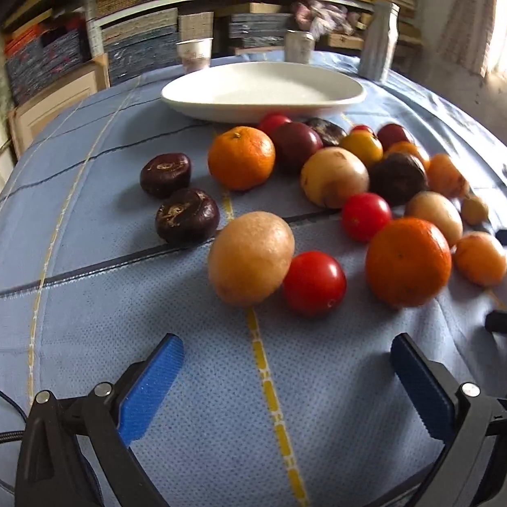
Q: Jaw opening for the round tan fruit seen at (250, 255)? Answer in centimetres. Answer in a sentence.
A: The width of the round tan fruit seen at (250, 255) is 3.6 centimetres.
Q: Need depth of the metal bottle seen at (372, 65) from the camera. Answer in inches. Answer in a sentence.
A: The camera sees the metal bottle seen at (372, 65) at a depth of 15.7 inches.
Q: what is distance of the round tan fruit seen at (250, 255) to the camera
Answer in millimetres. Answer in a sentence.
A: The camera is separated from the round tan fruit seen at (250, 255) by 105 millimetres.
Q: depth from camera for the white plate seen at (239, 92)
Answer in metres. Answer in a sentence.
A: The white plate seen at (239, 92) appears at a camera distance of 0.289 metres.
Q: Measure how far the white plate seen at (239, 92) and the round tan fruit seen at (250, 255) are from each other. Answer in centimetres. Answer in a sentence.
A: A string stretched from the white plate seen at (239, 92) to the round tan fruit seen at (250, 255) would measure 31.1 centimetres.
